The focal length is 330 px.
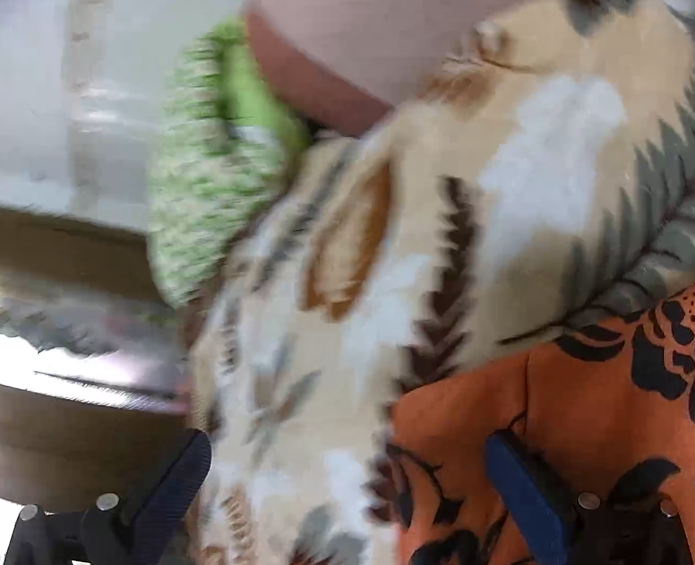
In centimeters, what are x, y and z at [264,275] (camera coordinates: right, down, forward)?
(-10.2, -1.0, 40.1)

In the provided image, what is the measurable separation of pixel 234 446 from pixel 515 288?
1.284 ft

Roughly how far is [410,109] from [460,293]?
0.580ft

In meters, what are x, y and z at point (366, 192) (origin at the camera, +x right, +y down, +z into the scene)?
(0.015, -0.074, 0.266)

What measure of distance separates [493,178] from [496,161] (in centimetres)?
1.1

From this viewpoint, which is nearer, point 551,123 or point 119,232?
point 551,123

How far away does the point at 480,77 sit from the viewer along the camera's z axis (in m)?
0.185

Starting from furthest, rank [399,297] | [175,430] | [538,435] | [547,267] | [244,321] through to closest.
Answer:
[175,430] > [244,321] > [399,297] > [547,267] > [538,435]

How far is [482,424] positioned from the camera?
0.337 ft

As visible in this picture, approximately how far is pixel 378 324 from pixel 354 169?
16.1 centimetres

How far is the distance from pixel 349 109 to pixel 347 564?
1.354 ft

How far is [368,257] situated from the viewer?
23.9cm

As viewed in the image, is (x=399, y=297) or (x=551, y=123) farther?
(x=399, y=297)

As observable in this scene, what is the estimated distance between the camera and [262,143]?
1.058 ft

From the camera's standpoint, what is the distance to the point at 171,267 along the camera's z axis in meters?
0.519

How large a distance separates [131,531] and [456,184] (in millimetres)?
212

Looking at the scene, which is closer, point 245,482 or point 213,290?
point 245,482

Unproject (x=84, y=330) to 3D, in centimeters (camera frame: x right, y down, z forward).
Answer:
(-83.9, 11.7, 80.6)

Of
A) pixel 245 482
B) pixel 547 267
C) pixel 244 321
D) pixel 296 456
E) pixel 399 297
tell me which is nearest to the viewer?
pixel 547 267

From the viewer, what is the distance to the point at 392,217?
227mm

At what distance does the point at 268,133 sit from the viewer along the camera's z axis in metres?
0.323

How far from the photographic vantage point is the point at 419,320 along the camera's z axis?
18.3 cm

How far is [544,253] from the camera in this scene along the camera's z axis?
0.419ft
